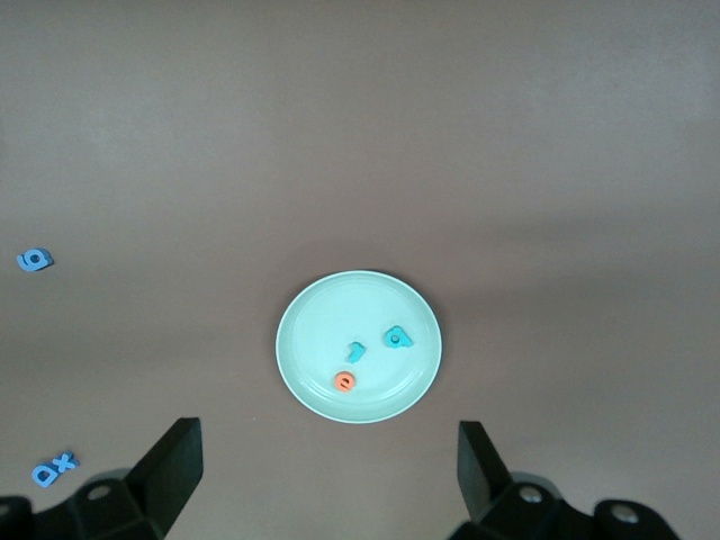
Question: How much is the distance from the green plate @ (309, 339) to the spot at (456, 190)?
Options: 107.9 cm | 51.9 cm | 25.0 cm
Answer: 25.0 cm

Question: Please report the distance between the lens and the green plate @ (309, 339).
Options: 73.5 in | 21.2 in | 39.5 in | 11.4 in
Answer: 21.2 in

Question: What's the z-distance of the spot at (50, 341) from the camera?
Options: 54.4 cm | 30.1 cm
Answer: 54.4 cm

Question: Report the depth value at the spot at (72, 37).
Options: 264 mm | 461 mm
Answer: 461 mm

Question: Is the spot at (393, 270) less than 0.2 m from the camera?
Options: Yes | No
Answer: No

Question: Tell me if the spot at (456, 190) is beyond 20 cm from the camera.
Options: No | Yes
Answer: Yes

